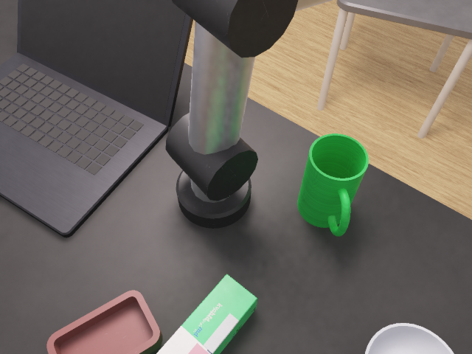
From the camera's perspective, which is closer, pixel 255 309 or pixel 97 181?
pixel 255 309

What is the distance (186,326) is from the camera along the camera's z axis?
45.5cm

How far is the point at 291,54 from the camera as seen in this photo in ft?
5.934

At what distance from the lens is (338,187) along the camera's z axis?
485mm

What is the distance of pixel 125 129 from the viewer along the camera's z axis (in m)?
0.647

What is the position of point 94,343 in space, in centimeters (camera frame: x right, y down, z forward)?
(-16.0, 18.8, 47.9)

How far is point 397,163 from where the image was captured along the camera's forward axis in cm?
148.4

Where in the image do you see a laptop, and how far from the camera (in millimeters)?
(85,101), 678 millimeters

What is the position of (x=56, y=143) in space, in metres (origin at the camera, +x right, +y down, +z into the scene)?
(-0.267, -0.050, 0.629)

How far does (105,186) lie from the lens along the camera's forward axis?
0.588m

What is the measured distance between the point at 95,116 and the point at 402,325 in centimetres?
51.6

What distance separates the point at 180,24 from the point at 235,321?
1.289 feet

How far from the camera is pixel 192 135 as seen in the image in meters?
0.465

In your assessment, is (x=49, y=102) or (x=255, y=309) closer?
(x=255, y=309)

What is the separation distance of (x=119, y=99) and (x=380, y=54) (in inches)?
57.00

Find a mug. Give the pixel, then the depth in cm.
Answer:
(328, 189), 49.2 cm

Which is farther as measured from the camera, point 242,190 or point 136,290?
point 242,190

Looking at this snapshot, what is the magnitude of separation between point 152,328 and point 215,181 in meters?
0.178

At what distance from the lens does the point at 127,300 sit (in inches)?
19.44
